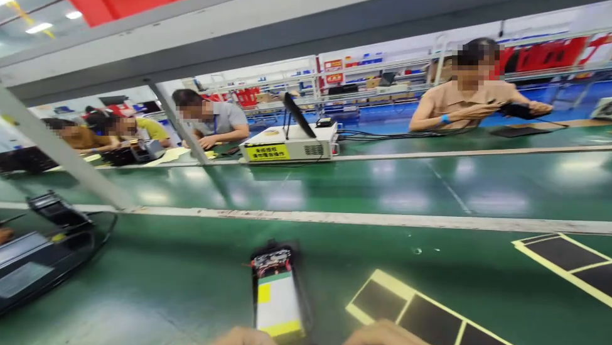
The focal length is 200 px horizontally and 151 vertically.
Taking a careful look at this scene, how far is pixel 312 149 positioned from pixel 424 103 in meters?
0.853

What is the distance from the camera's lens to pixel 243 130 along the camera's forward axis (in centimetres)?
156.6

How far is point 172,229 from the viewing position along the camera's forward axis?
0.532 m

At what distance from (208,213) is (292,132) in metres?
0.591

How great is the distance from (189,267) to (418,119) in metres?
1.404

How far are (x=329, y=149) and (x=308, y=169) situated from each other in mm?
177

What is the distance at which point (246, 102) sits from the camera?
4.852m

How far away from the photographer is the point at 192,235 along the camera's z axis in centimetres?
49.1

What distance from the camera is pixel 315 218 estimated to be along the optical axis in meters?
0.510

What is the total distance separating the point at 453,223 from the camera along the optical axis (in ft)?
1.475

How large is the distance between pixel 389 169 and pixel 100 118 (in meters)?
5.707

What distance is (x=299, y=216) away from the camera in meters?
0.527

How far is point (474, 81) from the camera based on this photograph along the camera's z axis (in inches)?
38.79

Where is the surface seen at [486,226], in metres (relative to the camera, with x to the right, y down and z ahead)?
(0.387, 0.155, 0.429)

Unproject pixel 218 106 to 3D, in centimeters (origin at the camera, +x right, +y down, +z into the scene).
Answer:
(-67.3, -66.7, 148.4)

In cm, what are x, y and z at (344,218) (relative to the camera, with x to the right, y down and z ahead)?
(9.9, 15.8, 50.0)

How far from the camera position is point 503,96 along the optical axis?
3.565 ft
